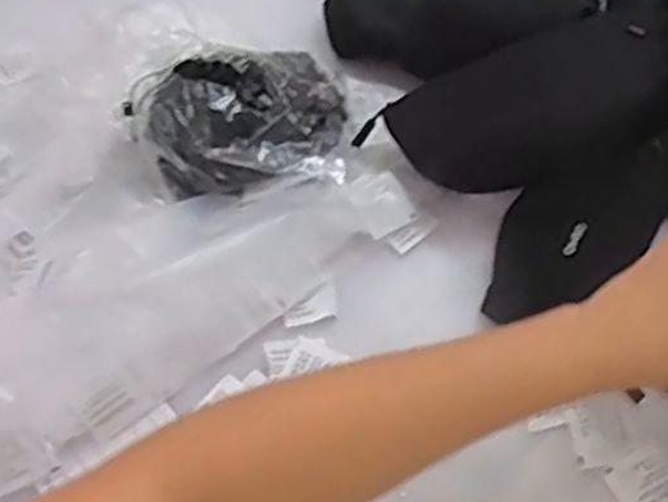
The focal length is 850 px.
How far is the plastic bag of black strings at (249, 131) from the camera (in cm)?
61.8
